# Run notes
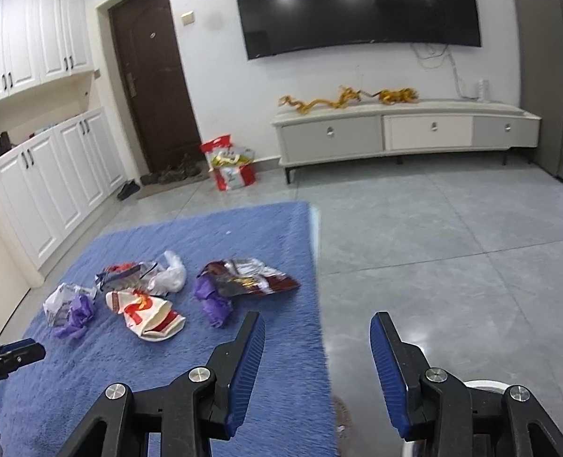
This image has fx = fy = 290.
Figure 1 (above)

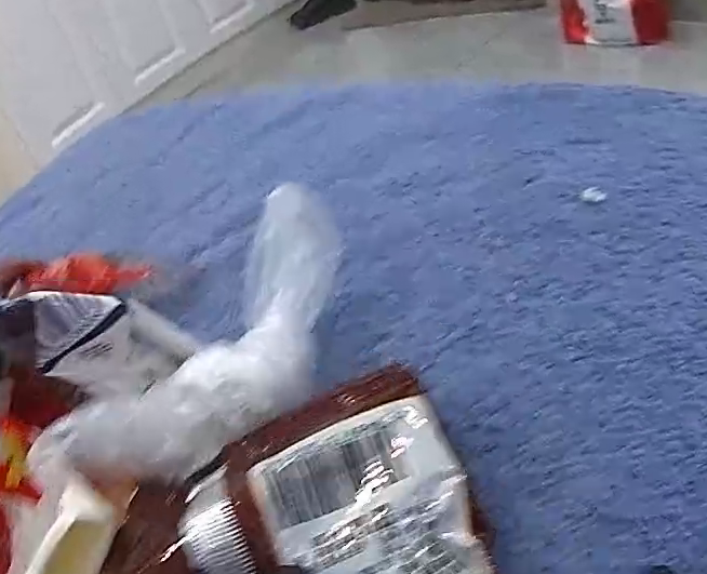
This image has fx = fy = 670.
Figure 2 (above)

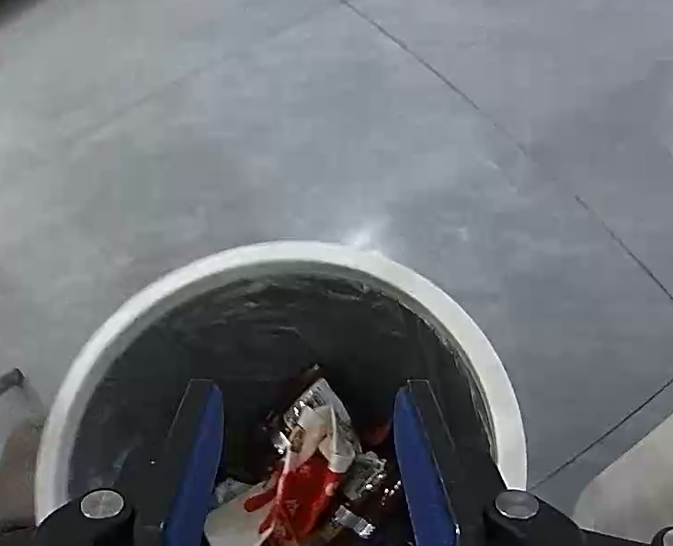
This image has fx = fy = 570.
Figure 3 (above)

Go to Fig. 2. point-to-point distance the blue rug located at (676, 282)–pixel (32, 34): 81.4 inches
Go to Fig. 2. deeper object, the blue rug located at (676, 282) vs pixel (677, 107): pixel (677, 107)
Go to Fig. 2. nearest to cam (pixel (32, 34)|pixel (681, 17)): pixel (681, 17)
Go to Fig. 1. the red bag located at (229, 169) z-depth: 74.4 inches
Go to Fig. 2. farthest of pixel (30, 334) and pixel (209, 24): pixel (209, 24)
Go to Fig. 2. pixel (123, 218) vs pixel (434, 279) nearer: pixel (434, 279)
